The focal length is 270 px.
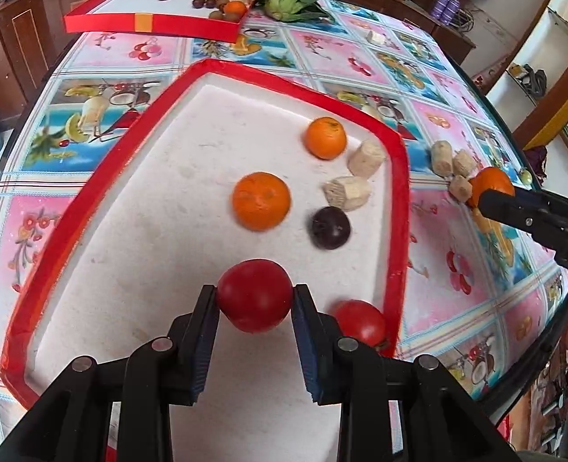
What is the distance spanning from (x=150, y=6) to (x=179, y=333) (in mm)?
463

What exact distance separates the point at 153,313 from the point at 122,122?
0.532ft

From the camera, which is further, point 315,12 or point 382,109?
point 315,12

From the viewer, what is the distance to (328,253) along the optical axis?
0.186 m

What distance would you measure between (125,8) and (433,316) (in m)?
0.558

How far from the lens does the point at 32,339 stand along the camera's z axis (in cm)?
9.9

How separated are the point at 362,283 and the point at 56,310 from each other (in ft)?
0.661

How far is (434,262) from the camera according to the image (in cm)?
21.4

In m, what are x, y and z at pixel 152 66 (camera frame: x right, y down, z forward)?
(-0.138, -0.179, 0.232)

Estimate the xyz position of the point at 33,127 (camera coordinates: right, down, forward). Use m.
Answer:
(-0.220, -0.091, 0.153)

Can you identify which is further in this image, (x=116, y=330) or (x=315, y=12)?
(x=315, y=12)

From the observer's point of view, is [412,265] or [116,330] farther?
[412,265]

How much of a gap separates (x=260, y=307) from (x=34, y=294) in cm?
12.6

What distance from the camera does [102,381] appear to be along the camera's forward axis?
0.194ft

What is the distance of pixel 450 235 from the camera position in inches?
9.24

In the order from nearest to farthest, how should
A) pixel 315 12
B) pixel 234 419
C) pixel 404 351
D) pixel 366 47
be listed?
pixel 234 419
pixel 404 351
pixel 315 12
pixel 366 47

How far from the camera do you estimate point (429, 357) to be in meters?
0.072

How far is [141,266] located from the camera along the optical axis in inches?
5.83

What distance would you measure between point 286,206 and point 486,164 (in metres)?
0.365

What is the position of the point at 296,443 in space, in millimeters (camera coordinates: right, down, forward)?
(12, 127, 127)

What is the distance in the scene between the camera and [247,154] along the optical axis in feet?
0.670

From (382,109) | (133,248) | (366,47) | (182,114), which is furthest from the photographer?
(366,47)

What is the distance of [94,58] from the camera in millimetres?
211
